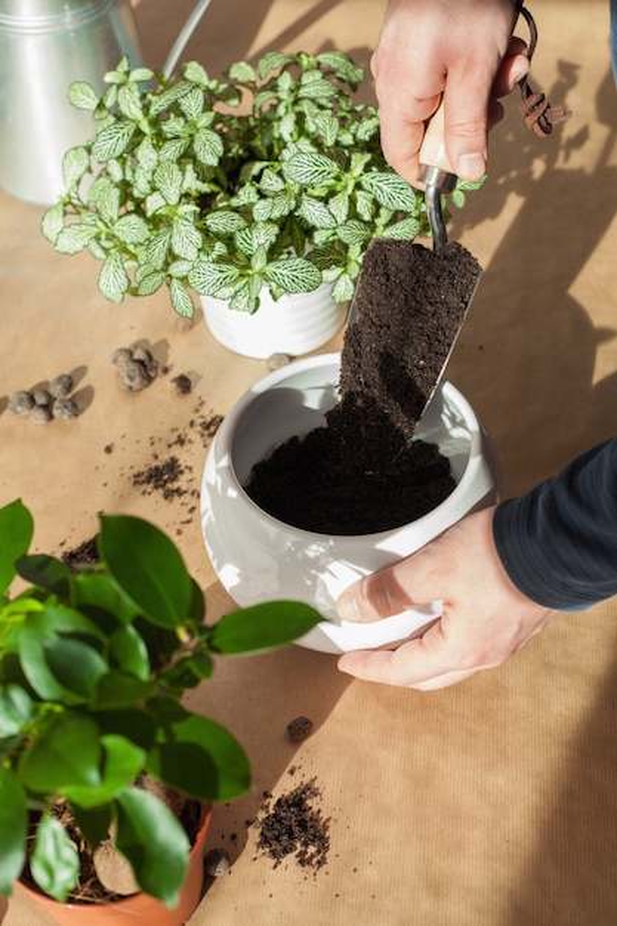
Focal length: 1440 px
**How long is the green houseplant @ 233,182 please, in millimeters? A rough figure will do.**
321 millimetres

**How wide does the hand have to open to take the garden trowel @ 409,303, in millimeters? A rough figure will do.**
76 millimetres

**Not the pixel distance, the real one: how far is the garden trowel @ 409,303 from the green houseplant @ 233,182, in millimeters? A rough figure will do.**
258 millimetres

